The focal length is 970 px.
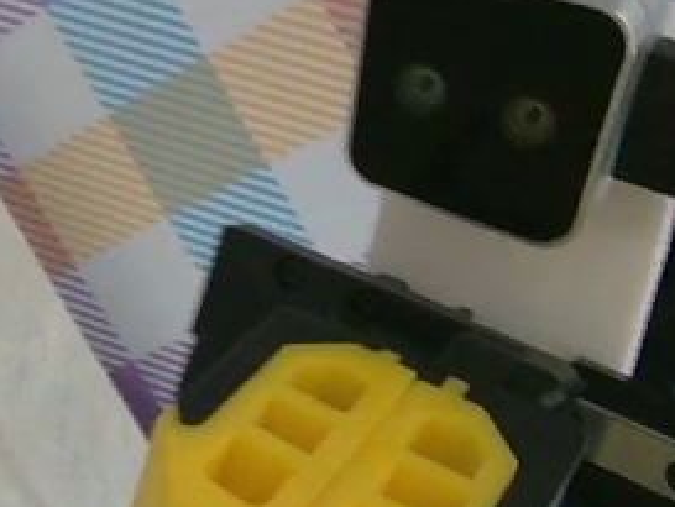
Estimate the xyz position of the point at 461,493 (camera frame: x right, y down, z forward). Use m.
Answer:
(0.016, 0.032, 0.136)

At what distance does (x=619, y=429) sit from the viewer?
0.572ft

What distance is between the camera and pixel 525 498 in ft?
0.451

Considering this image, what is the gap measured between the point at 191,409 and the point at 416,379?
0.121ft

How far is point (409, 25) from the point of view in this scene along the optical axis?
160 mm

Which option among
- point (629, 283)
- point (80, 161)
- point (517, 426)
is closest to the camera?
point (517, 426)

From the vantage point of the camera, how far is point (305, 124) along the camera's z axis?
0.673 meters

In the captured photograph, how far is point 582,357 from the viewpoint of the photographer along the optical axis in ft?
0.610

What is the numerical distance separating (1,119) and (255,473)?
24.99 inches

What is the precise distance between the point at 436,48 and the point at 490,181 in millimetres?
24

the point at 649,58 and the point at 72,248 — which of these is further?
the point at 72,248

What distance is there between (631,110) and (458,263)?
0.046 metres

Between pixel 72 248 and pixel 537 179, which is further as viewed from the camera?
pixel 72 248

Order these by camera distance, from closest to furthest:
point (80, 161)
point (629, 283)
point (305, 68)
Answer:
1. point (629, 283)
2. point (305, 68)
3. point (80, 161)

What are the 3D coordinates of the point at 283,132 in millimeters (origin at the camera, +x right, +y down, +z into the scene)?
(-39, -84, 677)

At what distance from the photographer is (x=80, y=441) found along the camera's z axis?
0.626 m

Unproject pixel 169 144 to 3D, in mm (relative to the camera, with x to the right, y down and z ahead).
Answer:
(-122, -79, 692)

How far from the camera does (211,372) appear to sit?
0.146 m

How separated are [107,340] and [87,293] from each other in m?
0.041

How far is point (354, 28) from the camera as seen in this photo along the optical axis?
647 millimetres

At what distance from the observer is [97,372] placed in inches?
26.66

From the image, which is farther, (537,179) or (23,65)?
(23,65)

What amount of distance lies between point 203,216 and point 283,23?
151 mm
